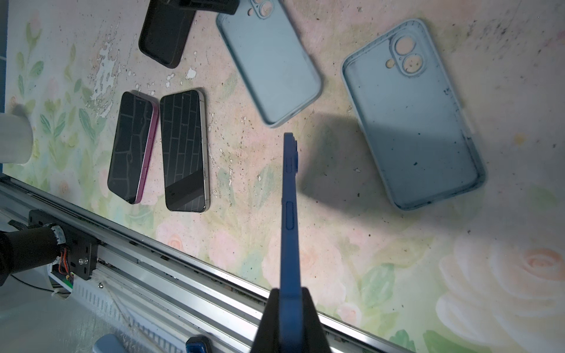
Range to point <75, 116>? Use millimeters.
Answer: Roughly 349 mm
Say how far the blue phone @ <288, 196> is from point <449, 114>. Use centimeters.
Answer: Roughly 17.2 cm
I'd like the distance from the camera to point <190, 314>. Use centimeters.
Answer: Roughly 28.0 cm
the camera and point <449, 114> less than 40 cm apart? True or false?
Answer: True
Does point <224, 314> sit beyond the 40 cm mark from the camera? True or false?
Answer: False
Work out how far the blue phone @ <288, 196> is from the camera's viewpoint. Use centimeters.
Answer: Roughly 10.0 cm
